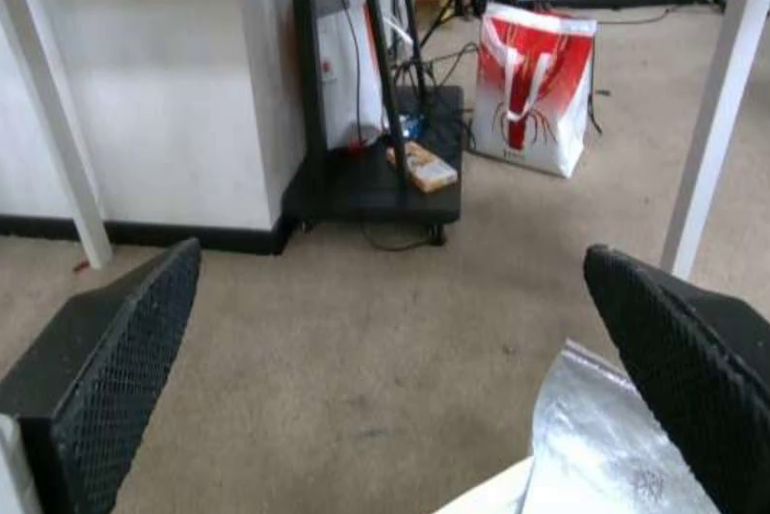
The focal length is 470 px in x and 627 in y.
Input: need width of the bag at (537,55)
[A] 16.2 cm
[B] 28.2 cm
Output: [B] 28.2 cm
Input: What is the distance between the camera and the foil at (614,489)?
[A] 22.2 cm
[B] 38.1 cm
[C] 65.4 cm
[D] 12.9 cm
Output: [B] 38.1 cm
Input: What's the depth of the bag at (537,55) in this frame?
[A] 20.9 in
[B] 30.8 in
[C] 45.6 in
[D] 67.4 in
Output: [C] 45.6 in
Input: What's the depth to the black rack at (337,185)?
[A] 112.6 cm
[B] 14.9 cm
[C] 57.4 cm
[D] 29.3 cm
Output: [A] 112.6 cm
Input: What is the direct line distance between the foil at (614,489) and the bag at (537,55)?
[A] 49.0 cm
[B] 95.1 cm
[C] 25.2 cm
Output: [B] 95.1 cm
